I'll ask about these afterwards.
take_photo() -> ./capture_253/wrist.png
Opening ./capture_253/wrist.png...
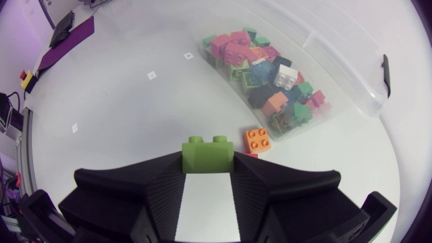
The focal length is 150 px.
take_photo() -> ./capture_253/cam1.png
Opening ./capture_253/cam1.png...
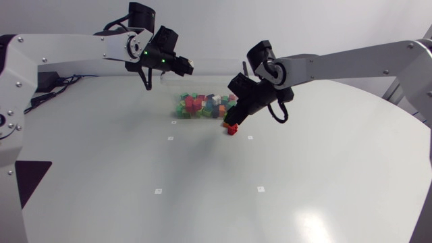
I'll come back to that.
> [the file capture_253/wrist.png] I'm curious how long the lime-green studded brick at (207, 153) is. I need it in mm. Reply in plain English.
32 mm end to end.
